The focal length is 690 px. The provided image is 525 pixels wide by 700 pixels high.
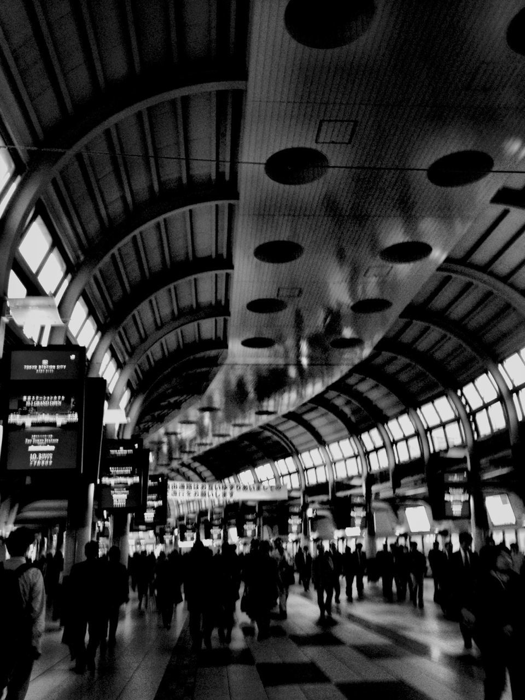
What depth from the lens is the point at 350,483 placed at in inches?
1789

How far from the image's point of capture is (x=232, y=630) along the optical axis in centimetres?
1622

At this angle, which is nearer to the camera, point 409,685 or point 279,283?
point 409,685

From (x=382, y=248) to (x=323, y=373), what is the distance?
1382cm

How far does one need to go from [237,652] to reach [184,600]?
61.8ft

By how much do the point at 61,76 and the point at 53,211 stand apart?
400 centimetres

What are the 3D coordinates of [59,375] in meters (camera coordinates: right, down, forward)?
(-3.53, 0.44, 11.93)

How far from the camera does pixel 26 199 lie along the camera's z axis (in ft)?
39.8

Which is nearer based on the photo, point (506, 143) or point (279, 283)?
point (506, 143)

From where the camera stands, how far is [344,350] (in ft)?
93.1

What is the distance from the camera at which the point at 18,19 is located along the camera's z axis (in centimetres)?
1039

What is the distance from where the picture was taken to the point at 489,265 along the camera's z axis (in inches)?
1006

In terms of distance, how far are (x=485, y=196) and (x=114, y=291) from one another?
38.6 feet

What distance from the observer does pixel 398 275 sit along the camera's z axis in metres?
20.6

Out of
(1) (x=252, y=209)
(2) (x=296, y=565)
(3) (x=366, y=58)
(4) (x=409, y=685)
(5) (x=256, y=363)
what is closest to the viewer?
(4) (x=409, y=685)

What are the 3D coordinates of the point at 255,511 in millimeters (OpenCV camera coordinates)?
(-527, 12449, 52906)

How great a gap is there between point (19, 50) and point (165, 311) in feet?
53.1

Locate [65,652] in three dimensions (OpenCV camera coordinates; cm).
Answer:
(-389, 597, 1355)

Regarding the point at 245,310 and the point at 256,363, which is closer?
the point at 245,310

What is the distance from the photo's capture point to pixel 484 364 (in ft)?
103

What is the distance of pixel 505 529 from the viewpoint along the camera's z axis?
32.9 m

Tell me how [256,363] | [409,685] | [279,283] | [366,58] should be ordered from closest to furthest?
1. [409,685]
2. [366,58]
3. [279,283]
4. [256,363]

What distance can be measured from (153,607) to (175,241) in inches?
530
